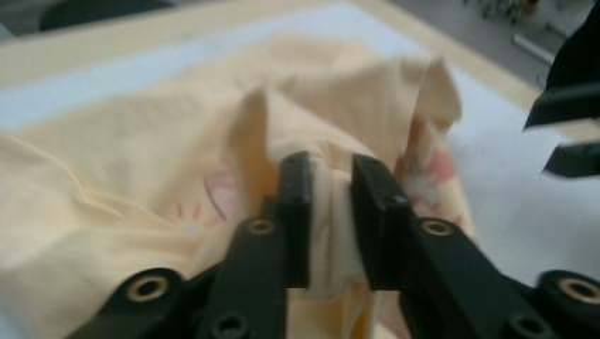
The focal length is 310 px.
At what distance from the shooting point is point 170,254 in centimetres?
16.7

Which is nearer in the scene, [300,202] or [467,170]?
[300,202]

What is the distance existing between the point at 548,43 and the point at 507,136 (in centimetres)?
274.0

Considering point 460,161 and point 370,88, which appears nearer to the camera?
point 370,88

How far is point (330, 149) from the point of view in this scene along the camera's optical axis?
0.13 meters

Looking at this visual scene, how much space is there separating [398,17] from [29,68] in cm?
43.5

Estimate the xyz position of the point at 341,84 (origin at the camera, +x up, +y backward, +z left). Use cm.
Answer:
(4.9, -17.4, -2.3)

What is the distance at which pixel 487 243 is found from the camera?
21.5 cm

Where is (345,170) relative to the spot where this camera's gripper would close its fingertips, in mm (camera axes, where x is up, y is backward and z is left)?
(7, -9, -8)

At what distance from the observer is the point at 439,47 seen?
41.1 centimetres

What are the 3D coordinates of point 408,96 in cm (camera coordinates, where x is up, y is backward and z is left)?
(4.1, -17.1, -6.0)

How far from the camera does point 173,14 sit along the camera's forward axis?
35.0 cm

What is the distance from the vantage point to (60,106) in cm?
21.4

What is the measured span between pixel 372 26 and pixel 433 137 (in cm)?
27.3

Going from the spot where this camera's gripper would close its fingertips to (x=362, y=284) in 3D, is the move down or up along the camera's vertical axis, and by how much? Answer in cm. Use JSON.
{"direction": "down", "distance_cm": 2.6}

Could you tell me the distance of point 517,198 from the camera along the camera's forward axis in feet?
0.82

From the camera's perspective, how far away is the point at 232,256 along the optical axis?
0.06m

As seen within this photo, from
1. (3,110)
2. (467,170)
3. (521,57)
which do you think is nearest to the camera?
(3,110)

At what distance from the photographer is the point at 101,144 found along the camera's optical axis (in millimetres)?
190

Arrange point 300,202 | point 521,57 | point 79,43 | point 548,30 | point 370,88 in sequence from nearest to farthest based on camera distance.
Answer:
point 300,202 → point 370,88 → point 79,43 → point 521,57 → point 548,30

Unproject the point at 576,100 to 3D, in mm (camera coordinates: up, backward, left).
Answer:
(40, -175, -159)

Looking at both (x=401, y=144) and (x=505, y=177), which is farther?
(x=505, y=177)

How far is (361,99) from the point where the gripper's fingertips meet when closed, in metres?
0.08

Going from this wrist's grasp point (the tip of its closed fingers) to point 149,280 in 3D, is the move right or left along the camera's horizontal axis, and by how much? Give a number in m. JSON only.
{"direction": "left", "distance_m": 0.041}

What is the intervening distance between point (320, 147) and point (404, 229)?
0.191ft

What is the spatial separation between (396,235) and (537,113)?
16.9 cm

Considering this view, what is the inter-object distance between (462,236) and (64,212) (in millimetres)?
187
